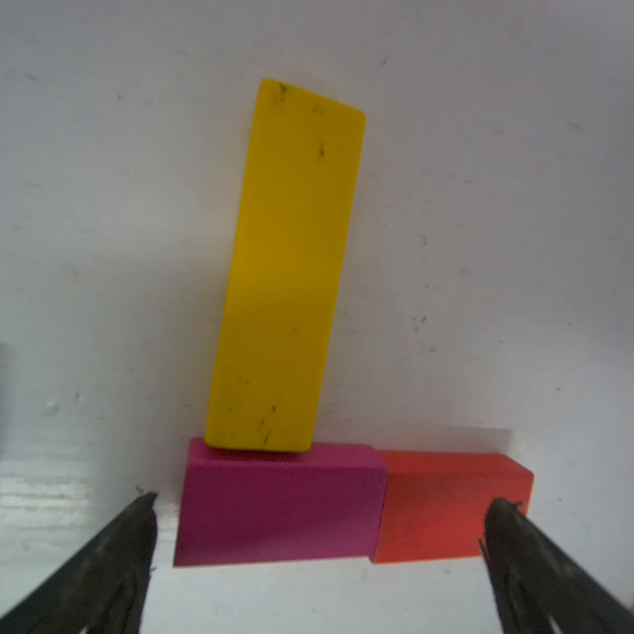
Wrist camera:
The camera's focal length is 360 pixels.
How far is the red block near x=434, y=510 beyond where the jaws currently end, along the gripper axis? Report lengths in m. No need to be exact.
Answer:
About 0.02 m.
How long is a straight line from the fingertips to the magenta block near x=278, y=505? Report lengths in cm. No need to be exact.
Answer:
About 2 cm.
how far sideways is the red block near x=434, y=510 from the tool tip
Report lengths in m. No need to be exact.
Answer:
Right: 0.04 m.
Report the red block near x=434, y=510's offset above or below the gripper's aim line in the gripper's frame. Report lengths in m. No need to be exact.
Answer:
Down: 0.02 m.
